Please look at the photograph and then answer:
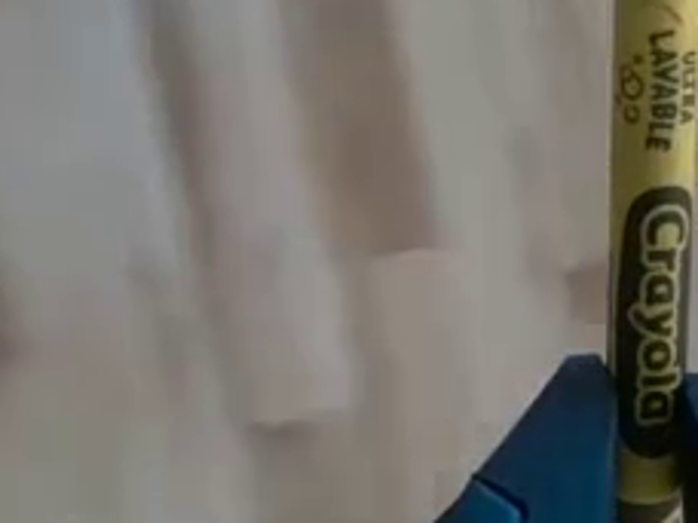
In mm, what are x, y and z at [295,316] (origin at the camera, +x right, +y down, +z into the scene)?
(-17, 19, 362)

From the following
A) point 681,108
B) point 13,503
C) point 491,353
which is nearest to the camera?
point 681,108

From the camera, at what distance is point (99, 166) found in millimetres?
354

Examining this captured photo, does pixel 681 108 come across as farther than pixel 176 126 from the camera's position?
No

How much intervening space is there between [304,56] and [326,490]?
0.154 m

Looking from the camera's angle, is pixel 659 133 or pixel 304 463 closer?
pixel 659 133

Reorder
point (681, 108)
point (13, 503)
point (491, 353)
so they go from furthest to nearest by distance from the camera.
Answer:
point (491, 353) → point (13, 503) → point (681, 108)

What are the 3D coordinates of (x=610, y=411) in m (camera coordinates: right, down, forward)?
(0.024, 0.014, 0.089)

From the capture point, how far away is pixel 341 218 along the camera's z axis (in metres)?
0.367

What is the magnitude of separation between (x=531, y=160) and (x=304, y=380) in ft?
0.388

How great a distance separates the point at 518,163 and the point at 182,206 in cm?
12.3

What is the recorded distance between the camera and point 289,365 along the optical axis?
0.361 metres

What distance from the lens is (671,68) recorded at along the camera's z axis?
8.8 cm

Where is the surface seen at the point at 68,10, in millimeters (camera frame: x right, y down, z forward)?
(-90, -83, 355)

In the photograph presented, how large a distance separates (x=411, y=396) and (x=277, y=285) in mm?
62

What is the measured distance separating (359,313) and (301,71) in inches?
3.50

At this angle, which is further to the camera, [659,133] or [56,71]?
[56,71]

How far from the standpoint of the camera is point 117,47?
1.172 ft

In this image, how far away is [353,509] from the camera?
14.26 inches

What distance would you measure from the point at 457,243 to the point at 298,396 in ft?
0.261

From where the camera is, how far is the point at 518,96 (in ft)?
1.249

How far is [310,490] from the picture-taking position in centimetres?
36.0

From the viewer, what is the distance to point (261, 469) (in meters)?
0.358
